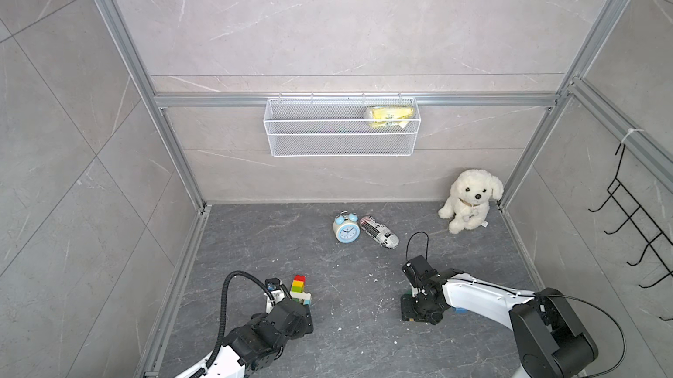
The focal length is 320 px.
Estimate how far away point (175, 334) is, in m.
0.907
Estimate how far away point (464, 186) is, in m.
1.025
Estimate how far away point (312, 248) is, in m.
1.094
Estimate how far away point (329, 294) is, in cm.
98.4
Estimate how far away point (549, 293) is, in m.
0.506
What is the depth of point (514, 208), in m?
1.250
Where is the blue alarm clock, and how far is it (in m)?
(346, 227), 1.065 m
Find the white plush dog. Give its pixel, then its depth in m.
(466, 204), 1.060 m
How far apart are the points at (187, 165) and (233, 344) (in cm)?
78.6
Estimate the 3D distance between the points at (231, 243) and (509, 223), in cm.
104.4
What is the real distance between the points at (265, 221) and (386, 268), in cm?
47.7
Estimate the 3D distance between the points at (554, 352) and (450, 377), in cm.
42.3
